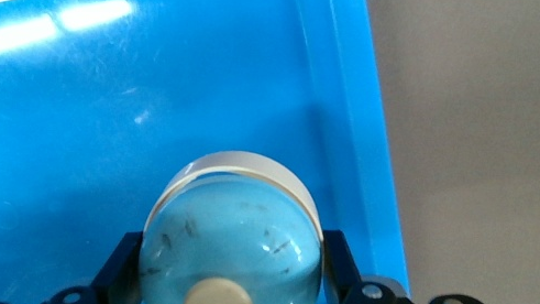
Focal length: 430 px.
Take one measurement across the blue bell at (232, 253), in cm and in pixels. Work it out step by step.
Real span ≈ 5.7 cm
Edges: (140, 253), (323, 253)
Span in the image = 323 − 140 = 183 px
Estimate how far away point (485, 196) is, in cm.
20.5
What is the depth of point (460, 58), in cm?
18.9
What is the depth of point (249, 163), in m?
0.146
